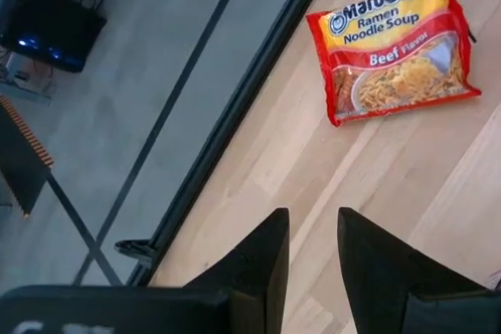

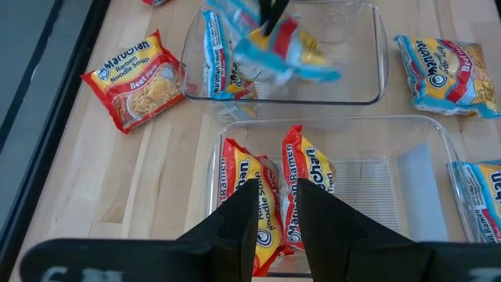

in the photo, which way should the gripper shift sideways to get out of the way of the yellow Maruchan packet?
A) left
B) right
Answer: A) left
